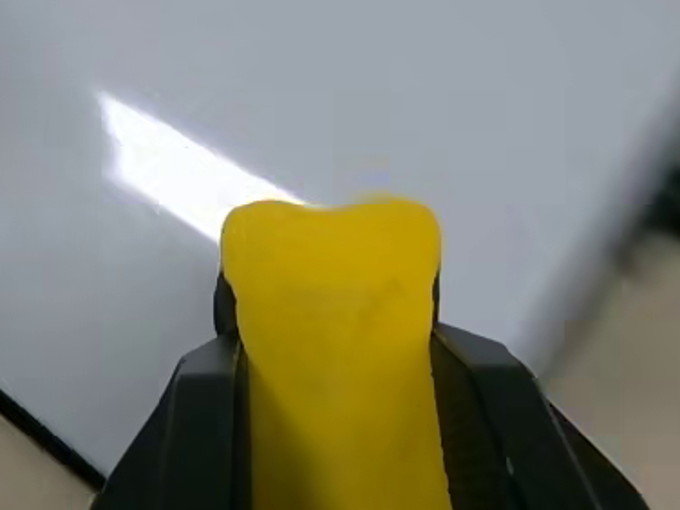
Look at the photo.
Tell me how far it is between pixel column 237, row 492 and the eraser at column 339, row 463. Report lengths in cm.
2
How far does the camera sit from the eraser at column 339, row 463 in cm?
9
Report the point-to-point distance between pixel column 254, row 302 and pixel column 391, row 292. Report lengths in cm.
2
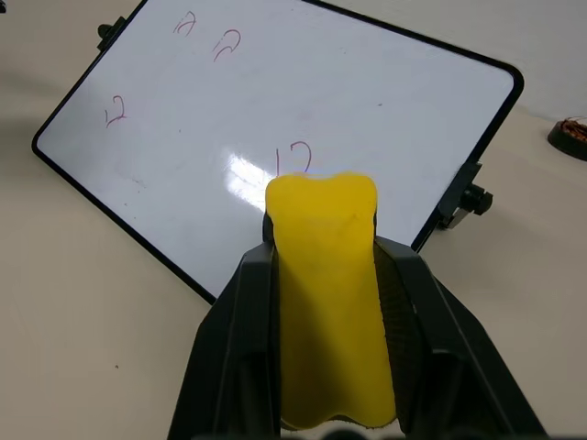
Tell me how far it is between pixel column 113, row 182 and the eraser at column 326, row 274. Report lengths in cm.
20
How far does the camera sit from the eraser at column 326, row 274 in cm?
9
Report the point-to-point distance between pixel column 279, row 214 and pixel column 467, row 164. Report lengths in cm.
13
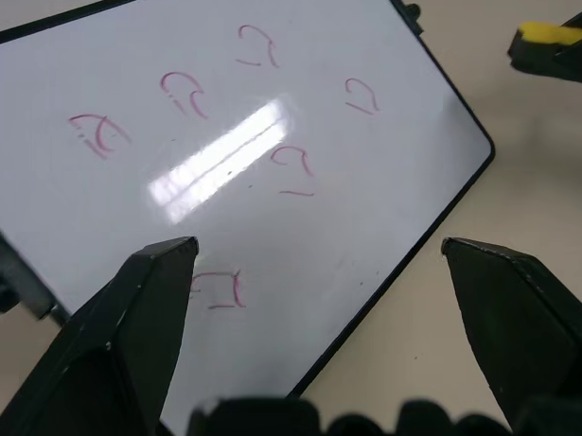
Tell me how far it is between the drawings at column 292, row 165 and pixel column 414, row 105. Report lengths in cm.
12
How far does the camera sit from pixel column 303, row 184 in cm?
22
Report the point-to-point distance between pixel column 297, row 252 and pixel column 251, row 168. Report lengths in cm.
5
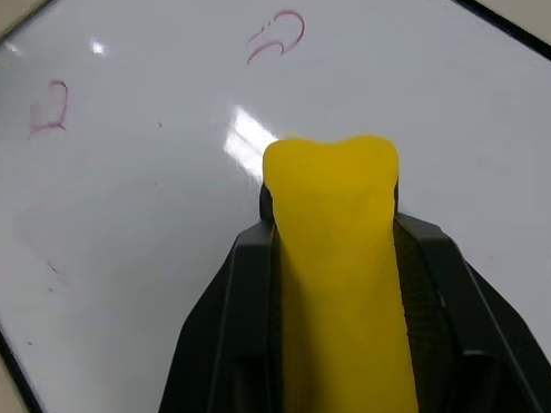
Tell me how far it is between pixel column 226, row 12 and the eraser at column 340, row 283. Report lengths in cm.
13
How far does the camera sit from pixel column 390, row 253 in cm?
9
Report the point-to-point distance between pixel column 404, row 366 and pixel column 178, row 355. Report lengths in cm.
4
